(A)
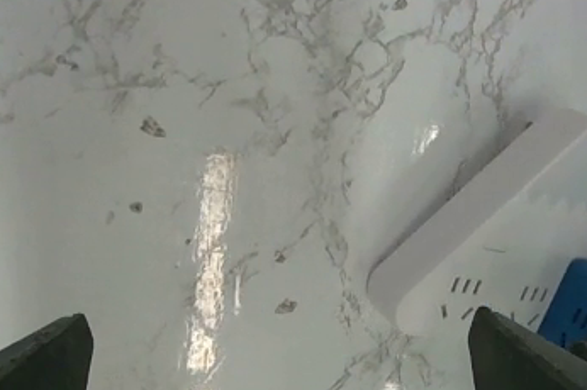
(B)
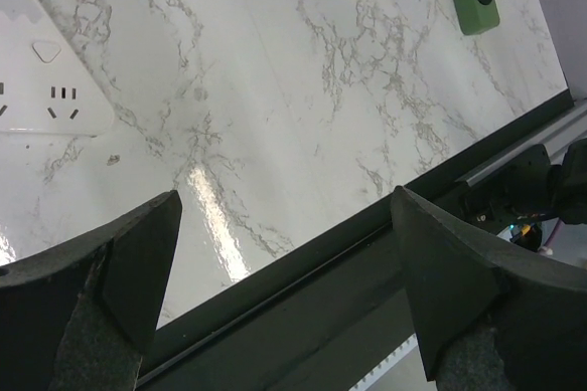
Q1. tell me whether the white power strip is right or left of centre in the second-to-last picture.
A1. Right.

